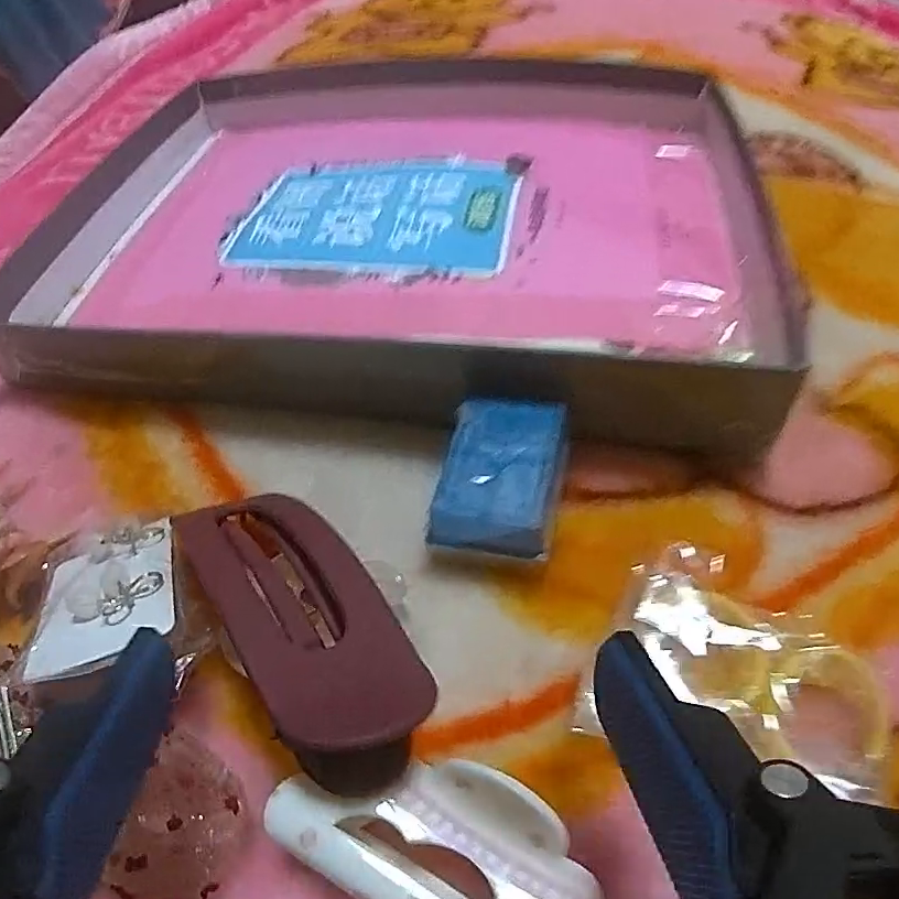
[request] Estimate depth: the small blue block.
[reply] In this image, the depth of the small blue block is roughly 16.9 centimeters.
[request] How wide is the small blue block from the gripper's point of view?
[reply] The real-world width of the small blue block is close to 3.1 centimeters.
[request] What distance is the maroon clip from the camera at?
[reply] The maroon clip has a depth from the camera of 11.7 centimeters.
